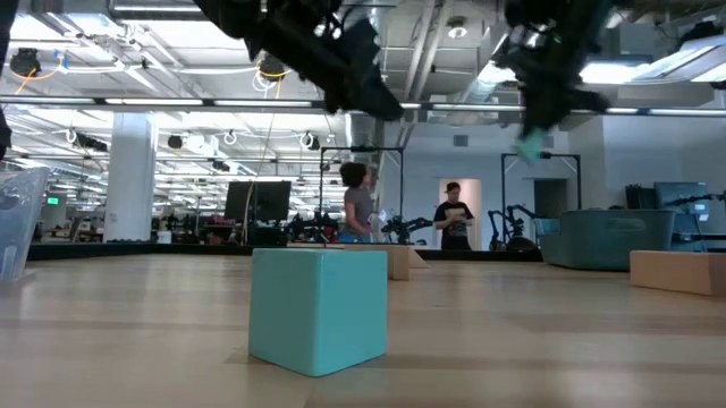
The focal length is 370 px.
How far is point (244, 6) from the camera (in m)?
0.45
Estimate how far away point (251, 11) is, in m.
0.45
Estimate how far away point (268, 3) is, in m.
0.49
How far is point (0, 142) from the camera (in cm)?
40.3
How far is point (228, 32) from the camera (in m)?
0.49
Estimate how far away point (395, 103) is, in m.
0.50
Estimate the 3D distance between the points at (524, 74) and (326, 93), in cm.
26.0
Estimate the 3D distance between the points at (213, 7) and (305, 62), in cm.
12.6
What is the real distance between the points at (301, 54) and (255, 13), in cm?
7.3
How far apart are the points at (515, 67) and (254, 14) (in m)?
0.33
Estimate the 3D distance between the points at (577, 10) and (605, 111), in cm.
14.3
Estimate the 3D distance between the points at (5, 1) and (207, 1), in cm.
20.7
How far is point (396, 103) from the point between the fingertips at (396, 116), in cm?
3.2
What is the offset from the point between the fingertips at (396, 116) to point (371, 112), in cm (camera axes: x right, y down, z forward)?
-3.6, -0.8, 1.4
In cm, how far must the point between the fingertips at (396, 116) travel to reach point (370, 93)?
6.3
